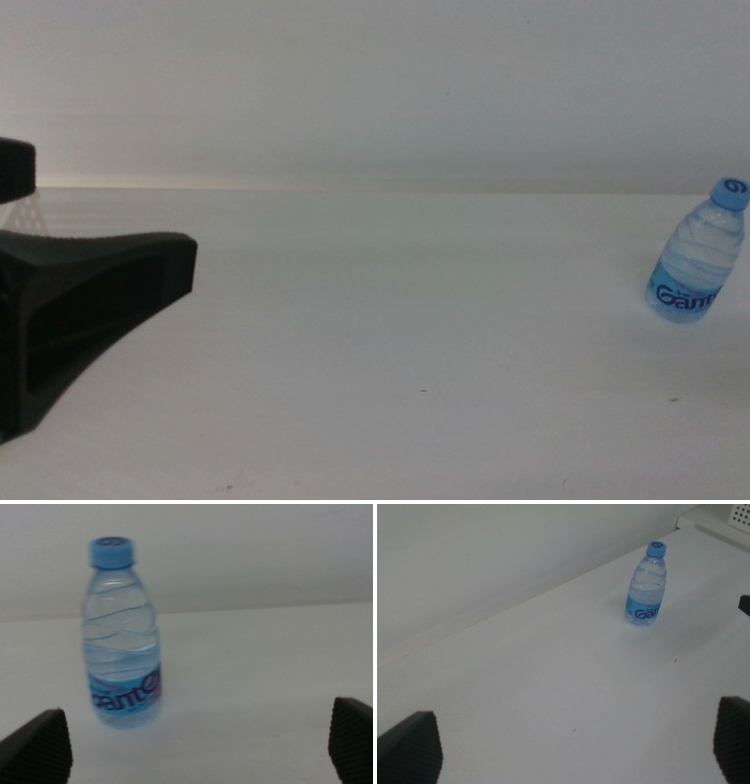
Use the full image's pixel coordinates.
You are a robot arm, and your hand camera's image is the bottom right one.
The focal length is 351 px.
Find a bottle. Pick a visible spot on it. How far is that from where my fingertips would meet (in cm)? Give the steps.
Where the fingertips would meet: at (577, 730), depth ≈ 11.9 cm
Bottle: at (647, 585), depth ≈ 62.4 cm
Ahead = object depth - fingertip depth = 62.4 - 11.9 = 50.5 cm
Right of the fingertips ≈ 13.9 cm
Down from the fingertips ≈ -13.5 cm
Distance = √(ahead² + right² + down²) = √(50.5² + 13.9² + (-13.5)²) = 54.1 cm
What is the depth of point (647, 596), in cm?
63.2
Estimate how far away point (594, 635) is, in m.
0.65
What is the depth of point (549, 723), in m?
0.53
